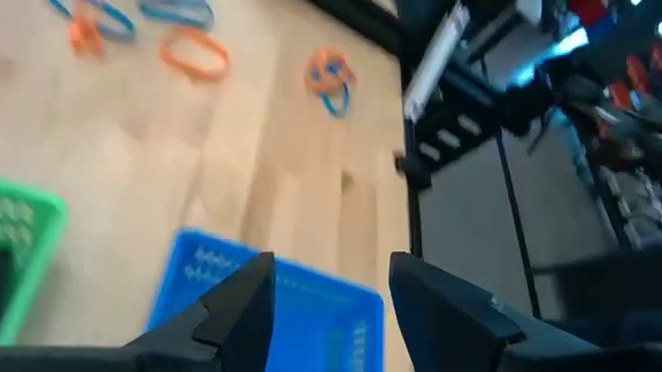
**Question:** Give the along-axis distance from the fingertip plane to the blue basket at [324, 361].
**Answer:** 13.1 cm

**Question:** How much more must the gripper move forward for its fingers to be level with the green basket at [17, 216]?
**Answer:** 8.3 cm

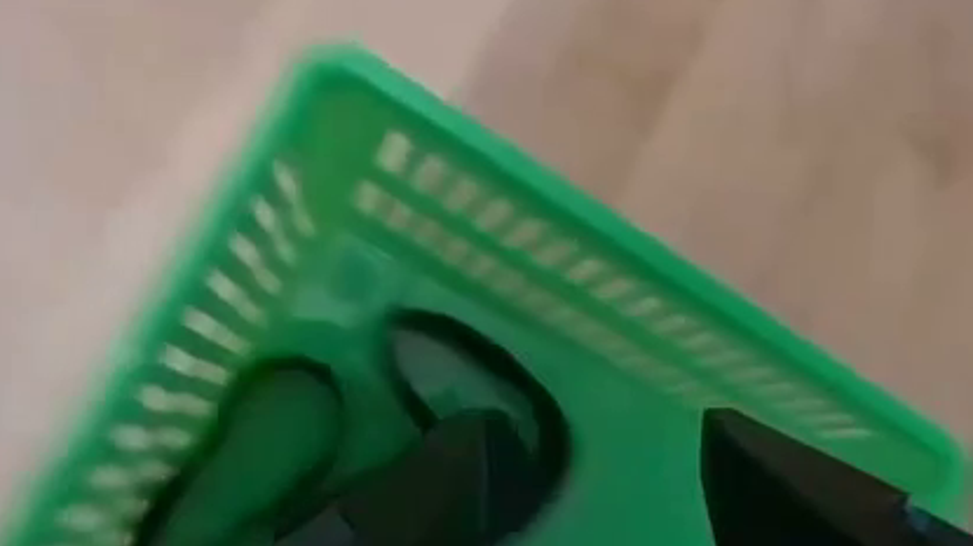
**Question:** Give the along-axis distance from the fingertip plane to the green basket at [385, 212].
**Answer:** 5.9 cm

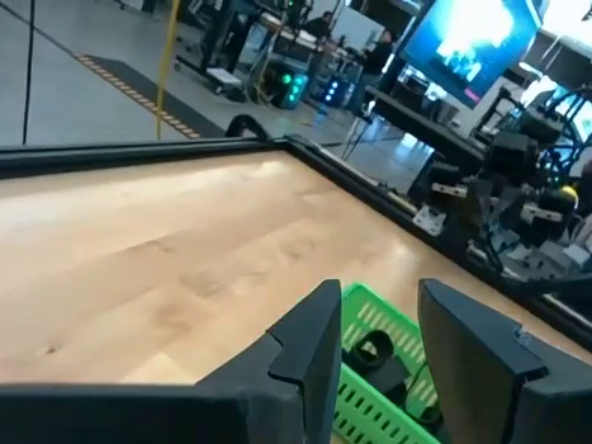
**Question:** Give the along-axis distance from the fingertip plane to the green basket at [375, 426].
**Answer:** 10.7 cm

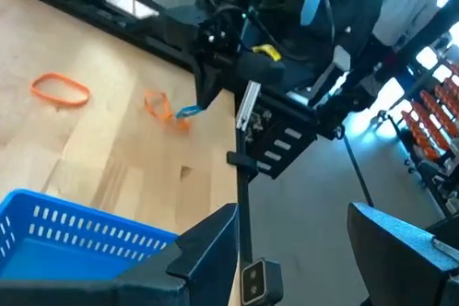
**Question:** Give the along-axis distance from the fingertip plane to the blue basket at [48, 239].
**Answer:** 13.6 cm

